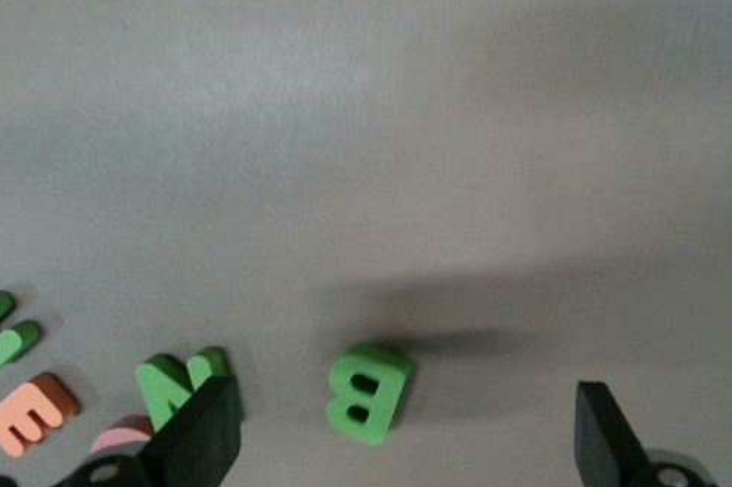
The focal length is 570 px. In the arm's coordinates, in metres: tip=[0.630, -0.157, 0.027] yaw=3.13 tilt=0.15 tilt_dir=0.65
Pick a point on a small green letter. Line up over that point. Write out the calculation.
Small green letter: at (369, 377)
Spot straight below the gripper: (425, 356)
Gap right in the picture ≈ -0.019 m
Gap up in the picture ≈ -0.008 m
Picture right, in the arm's axes = (cos(yaw), sin(yaw)) = (cos(3.13), sin(3.13)) = (-1.000, 0.012)
Picture up, in the arm's axes = (-sin(yaw), cos(yaw)) = (-0.012, -1.000)
Move = gap right · picture right + gap up · picture up = -0.019 · (-1.000, 0.012) + (-0.008) · (-0.012, -1.000) = (0.019, 0.008) m
Target = tip + move = (0.630, -0.157) + (0.019, 0.008) = (0.649, -0.149) m
Distance to move = √(0.019² + 0.008²) = 0.021 m
Lined up to begin with (within 0.02 m)? 0.021 ≥ 0.02, so no
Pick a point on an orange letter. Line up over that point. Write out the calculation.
Orange letter: at (42, 403)
Spot straight below the gripper: (425, 356)
Gap right in the picture ≈ -0.144 m
Gap up in the picture ≈ -0.022 m
Picture right, in the arm's axes = (cos(yaw), sin(yaw)) = (cos(3.13), sin(3.13)) = (-1.000, 0.012)
Picture up, in the arm's axes = (-sin(yaw), cos(yaw)) = (-0.012, -1.000)
Move = gap right · picture right + gap up · picture up = -0.144 · (-1.000, 0.012) + (-0.022) · (-0.012, -1.000) = (0.144, 0.020) m
Target = tip + move = (0.630, -0.157) + (0.144, 0.020) = (0.774, -0.137) m
Distance to move = √(0.144² + 0.020²) = 0.145 m
Lined up to begin with (within 0.02 m)? 0.145 ≥ 0.02, so no
